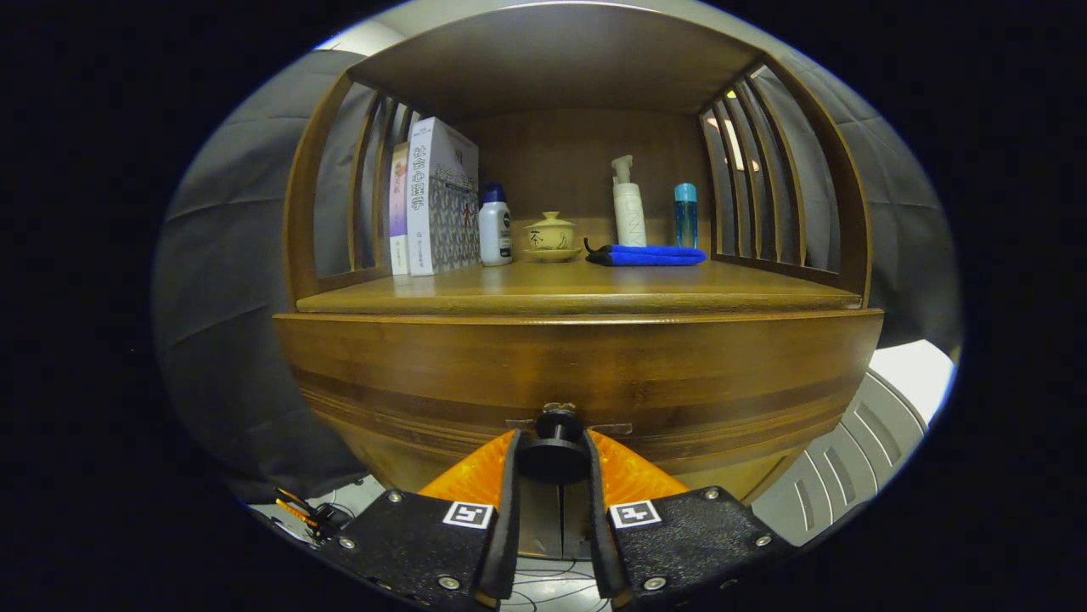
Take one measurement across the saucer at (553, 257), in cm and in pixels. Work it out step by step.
Actual size ≈ 7.3 cm
Opposite edges: (525, 256), (577, 255)
Size in the image = √((577 − 525)² + (256 − 255)²) = 52 px
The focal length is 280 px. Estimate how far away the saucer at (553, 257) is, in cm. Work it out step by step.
Depth = focal length × actual size ÷ size in the image = 280 × 7.3 ÷ 52 = 39.3 cm
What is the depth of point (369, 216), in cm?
29.6
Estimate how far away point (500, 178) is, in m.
0.46
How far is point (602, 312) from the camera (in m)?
0.16
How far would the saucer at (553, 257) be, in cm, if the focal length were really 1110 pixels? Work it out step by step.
Depth = focal length × actual size ÷ size in the image = 1110 × 7.3 ÷ 52 = 155.8 cm
